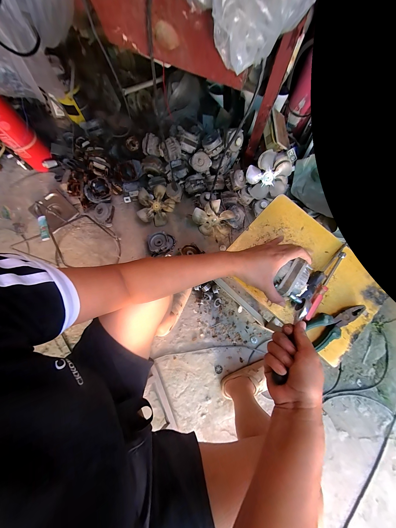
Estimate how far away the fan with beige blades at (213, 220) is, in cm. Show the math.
Opposite edges: (192, 217), (235, 217)
True size ≈ 19.5 cm
Size in the image = 235 − 192 = 43 px
Focal length ≈ 190 px
Depth = focal length × true size / size in the image = 190 × 19.5 / 43 = 86.2 cm
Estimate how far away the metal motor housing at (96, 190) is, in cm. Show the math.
Opposite edges: (83, 190), (111, 190)
True size ≈ 12.8 cm
Size in the image = 111 − 83 = 28 px
Depth = focal length × true size / size in the image = 190 × 12.8 / 28 = 86.9 cm
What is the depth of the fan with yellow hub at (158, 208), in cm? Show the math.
Opposite edges: (158, 184), (158, 227)
True size ≈ 19.6 cm
Size in the image = 227 − 184 = 43 px
Depth = focal length × true size / size in the image = 190 × 19.6 / 43 = 86.6 cm
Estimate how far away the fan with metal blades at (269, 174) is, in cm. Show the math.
Opposite edges: (271, 149), (271, 198)
True size ≈ 21.7 cm
Size in the image = 198 − 149 = 49 px
Depth = focal length × true size / size in the image = 190 × 21.7 / 49 = 84.1 cm
